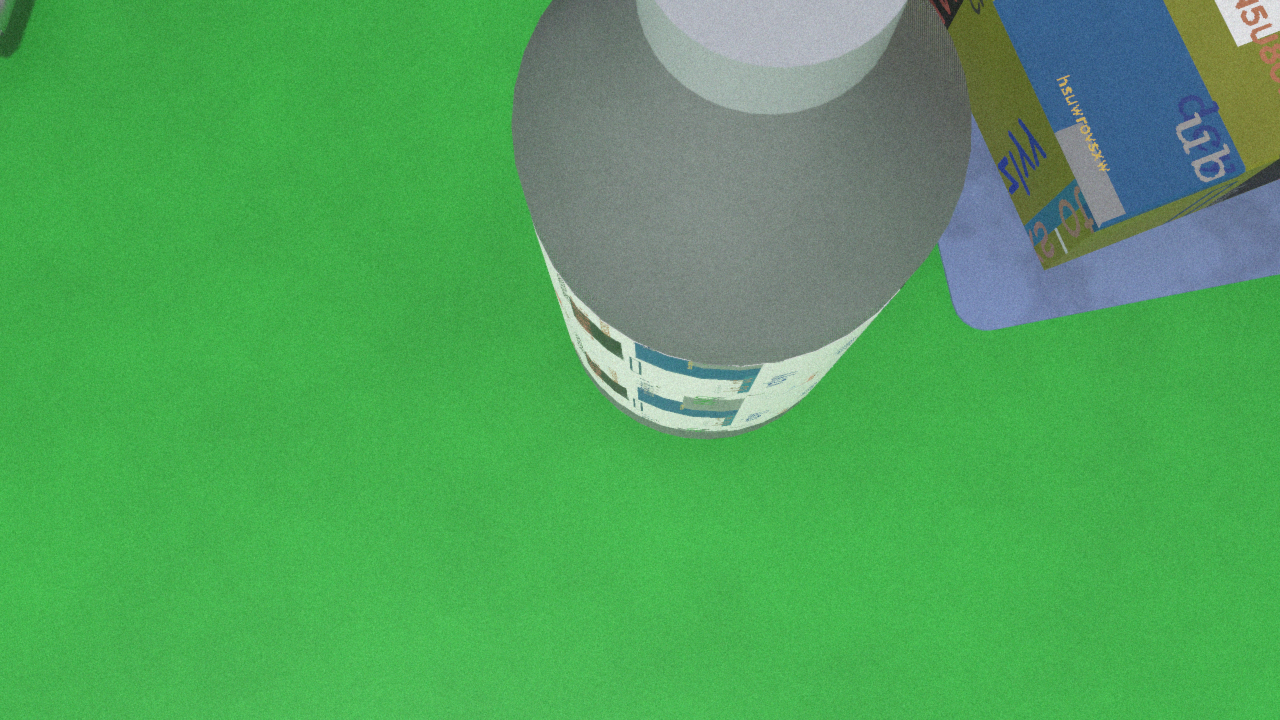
A straight line from the surface at [1051, 71] to the surface at [623, 342] would be 130 mm long.
From the viewpoint of this photo, the surface at [623, 342] is 200 mm away.
The distance between the lens and the surface at [661, 359] is 198 mm.
